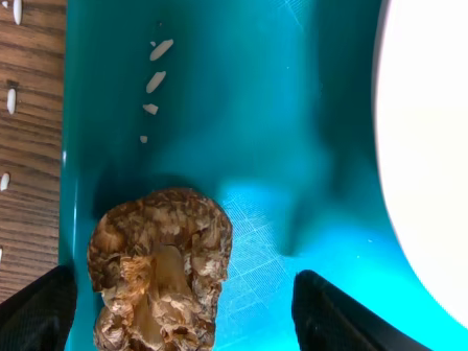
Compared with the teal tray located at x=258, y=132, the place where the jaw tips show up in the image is lower.
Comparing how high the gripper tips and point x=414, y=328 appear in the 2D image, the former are higher.
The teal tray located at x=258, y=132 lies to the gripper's right.
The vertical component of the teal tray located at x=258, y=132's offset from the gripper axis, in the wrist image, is 0.04 m up.
